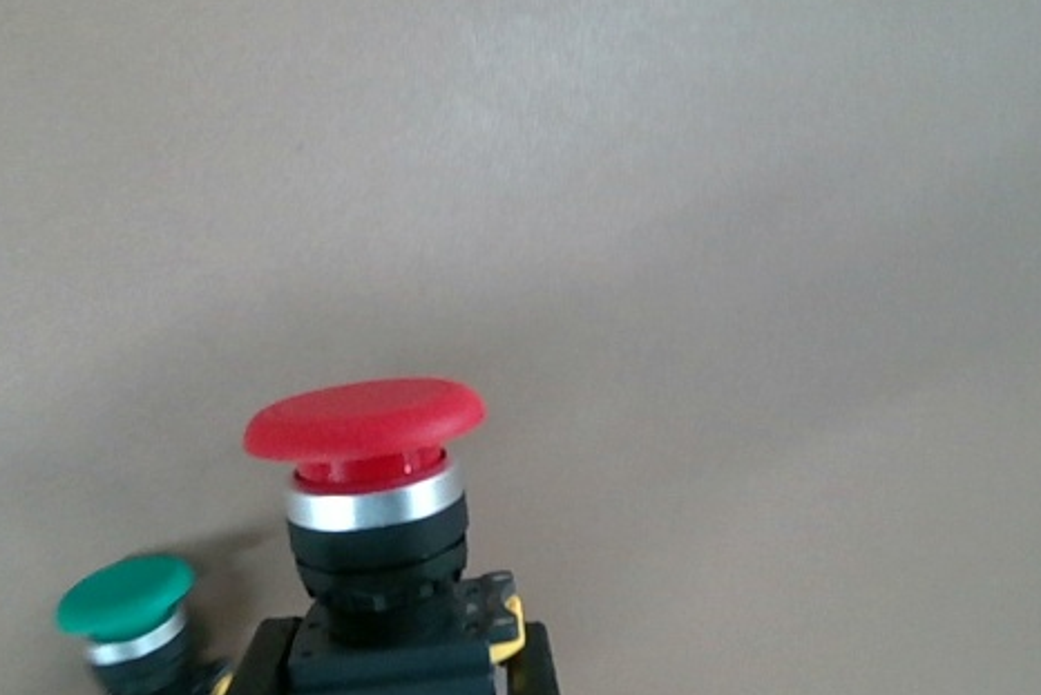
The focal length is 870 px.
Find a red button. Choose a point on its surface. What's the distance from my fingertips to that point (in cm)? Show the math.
Where the fingertips would meet: at (401, 664), depth ≈ 16.4 cm
Red button: at (376, 434), depth ≈ 13.5 cm
Ahead = object depth − fingertip depth = 13.5 − 16.4 = -2.9 cm
Right of the fingertips ≈ -0.2 cm
Down from the fingertips ≈ -4.7 cm
Straight-line distance = √(ahead² + right² + down²) = √((-2.9)² + (-0.2)² + (-4.7)²) = 5.5 cm
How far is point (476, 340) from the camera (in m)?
0.26
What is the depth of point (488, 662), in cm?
13.4
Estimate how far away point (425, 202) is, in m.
0.26
